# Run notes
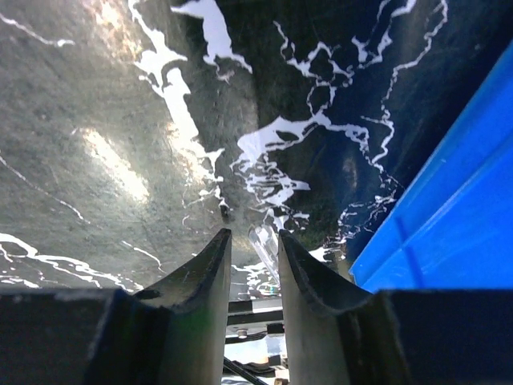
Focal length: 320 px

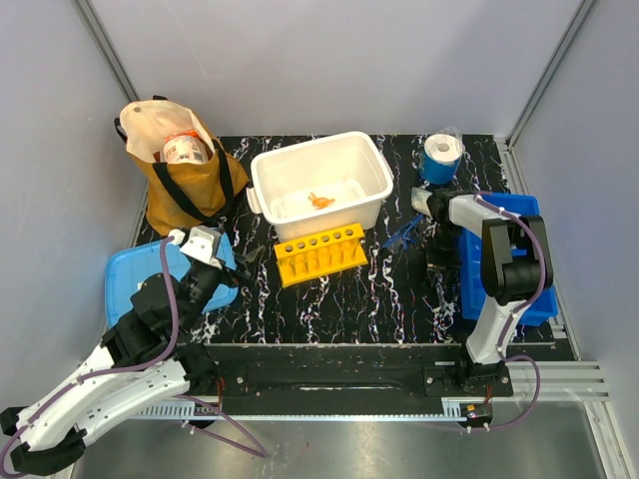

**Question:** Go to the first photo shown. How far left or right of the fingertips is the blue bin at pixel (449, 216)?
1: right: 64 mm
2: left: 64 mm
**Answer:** 1

